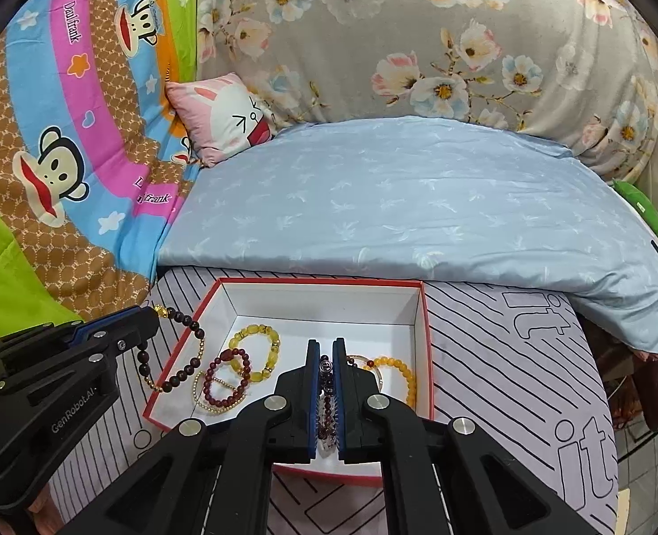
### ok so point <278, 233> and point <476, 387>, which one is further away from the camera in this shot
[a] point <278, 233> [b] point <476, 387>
[a] point <278, 233>

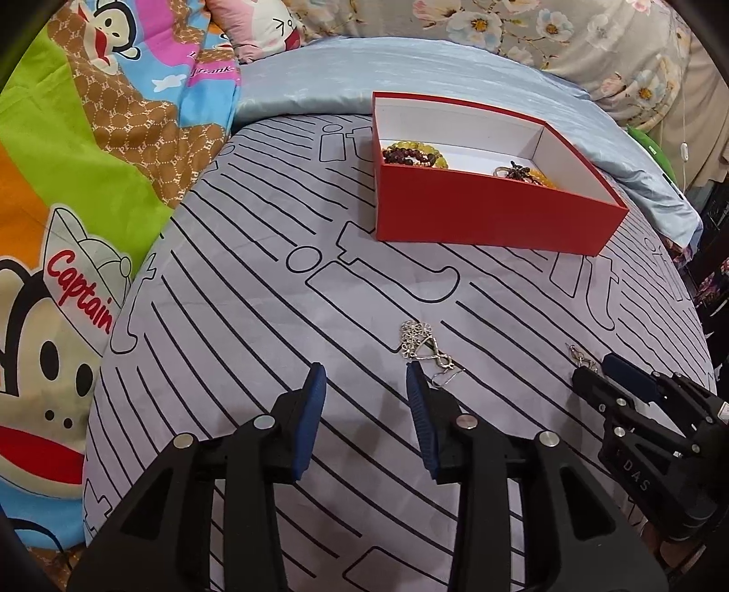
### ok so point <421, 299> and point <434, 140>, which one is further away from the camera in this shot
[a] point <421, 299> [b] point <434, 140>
[b] point <434, 140>

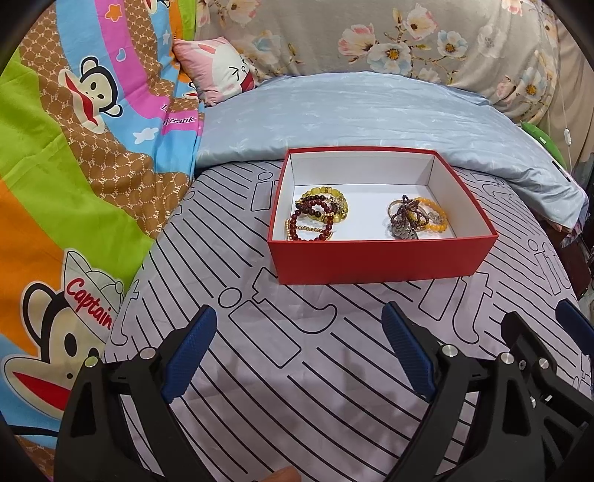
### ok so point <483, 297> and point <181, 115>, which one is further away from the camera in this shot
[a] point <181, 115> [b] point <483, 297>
[a] point <181, 115>

